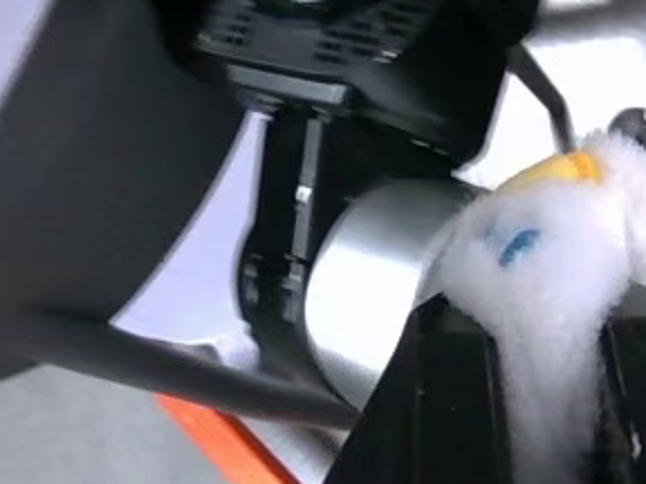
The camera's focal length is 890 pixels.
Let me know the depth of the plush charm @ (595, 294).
8.1 centimeters
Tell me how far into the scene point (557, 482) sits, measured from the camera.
7.6 centimeters
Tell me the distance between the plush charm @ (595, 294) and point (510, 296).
0.8 centimeters
